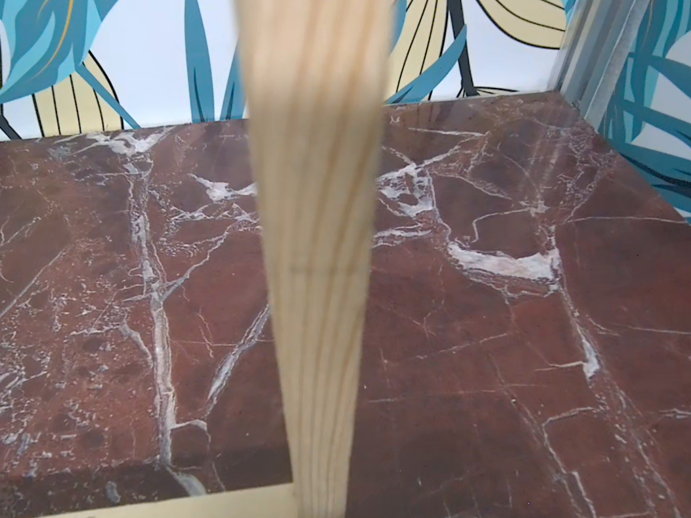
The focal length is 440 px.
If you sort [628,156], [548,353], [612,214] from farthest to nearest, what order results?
[628,156], [612,214], [548,353]

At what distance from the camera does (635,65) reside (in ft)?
1.368

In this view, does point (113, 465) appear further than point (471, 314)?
No

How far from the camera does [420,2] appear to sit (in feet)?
1.321

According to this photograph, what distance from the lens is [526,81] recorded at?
1.525ft

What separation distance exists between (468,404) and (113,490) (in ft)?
0.538

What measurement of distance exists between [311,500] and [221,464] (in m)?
0.099

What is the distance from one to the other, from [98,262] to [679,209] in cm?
43.6

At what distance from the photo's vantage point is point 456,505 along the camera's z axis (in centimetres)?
17.9

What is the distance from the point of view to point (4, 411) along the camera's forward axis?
0.647ft

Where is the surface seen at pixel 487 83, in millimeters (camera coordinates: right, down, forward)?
(135, -157, 457)

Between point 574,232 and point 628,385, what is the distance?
4.17 inches

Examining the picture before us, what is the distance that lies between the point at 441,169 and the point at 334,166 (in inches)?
12.35

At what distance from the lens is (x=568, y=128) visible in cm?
38.9

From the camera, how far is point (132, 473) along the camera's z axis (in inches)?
7.14

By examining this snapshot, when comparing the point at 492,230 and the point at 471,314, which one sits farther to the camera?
the point at 492,230

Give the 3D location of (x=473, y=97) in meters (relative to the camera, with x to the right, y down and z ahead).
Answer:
(0.112, -0.134, 0.422)

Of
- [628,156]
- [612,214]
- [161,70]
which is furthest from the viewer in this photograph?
[628,156]

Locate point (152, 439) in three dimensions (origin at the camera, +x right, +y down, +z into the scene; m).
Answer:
(-0.089, 0.078, 0.192)

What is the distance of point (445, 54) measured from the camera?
1.424 ft

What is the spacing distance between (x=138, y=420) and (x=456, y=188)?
0.249 m

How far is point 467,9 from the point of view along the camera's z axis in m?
0.413

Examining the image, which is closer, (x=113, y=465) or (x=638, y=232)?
(x=113, y=465)
